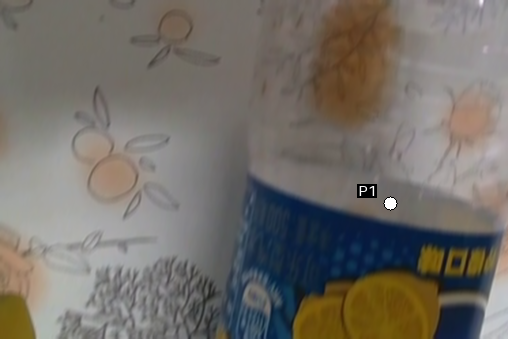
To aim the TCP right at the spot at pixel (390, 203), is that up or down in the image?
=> up
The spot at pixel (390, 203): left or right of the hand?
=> right
